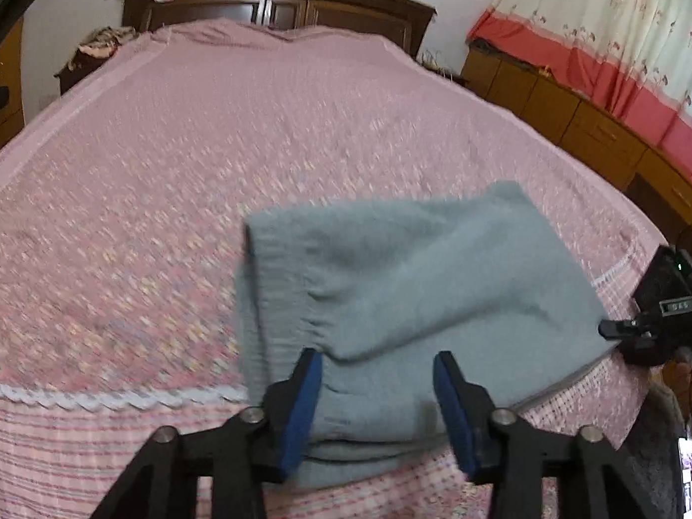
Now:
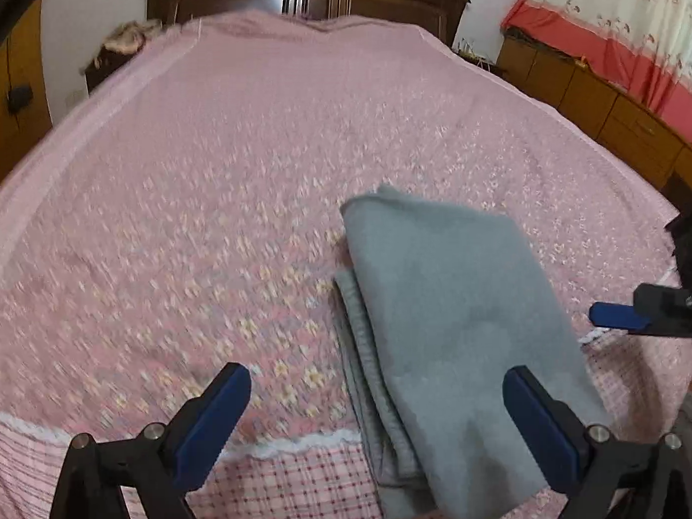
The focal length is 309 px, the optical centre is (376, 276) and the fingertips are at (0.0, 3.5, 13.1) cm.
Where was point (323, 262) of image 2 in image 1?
[228, 230]
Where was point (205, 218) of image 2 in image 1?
[133, 198]
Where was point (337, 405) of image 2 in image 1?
[219, 361]
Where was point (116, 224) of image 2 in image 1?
[60, 205]
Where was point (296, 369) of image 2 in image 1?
[182, 324]
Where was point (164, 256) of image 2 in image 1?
[93, 229]
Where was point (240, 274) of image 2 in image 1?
[151, 241]
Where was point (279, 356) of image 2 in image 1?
[169, 311]
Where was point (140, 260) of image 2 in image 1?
[74, 234]
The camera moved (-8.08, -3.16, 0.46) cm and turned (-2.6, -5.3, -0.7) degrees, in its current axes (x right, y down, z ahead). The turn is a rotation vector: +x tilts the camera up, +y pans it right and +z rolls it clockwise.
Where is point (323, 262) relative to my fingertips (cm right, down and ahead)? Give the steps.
Same point in image 1: (228, 230)
Lens distortion: too large to triangulate
Depth ≈ 21.2 cm
Right of the camera = (x - centre x) * depth / focal length = (323 - 376) * 21.2 / 309 = -3.6 cm
Down from the camera = (y - centre y) * depth / focal length = (262 - 276) * 21.2 / 309 = -1.0 cm
Offset = (right, down, depth) - fingertips = (-3.6, -1.0, 21.2) - (0.0, 3.5, 13.1) = (-3.6, -4.5, 8.1) cm
Would the fingertips close on that exact spot? no
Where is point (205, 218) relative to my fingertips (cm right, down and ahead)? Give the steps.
Same point in image 1: (133, 198)
Lens distortion: too large to triangulate
Depth ≈ 21.8 cm
Right of the camera ≈ -13.8 cm
Down from the camera ≈ -4.7 cm
Offset = (right, down, depth) - fingertips = (-13.8, -4.7, 21.8) - (0.0, 3.5, 13.1) = (-13.8, -8.2, 8.7) cm
Would the fingertips close on that exact spot? no
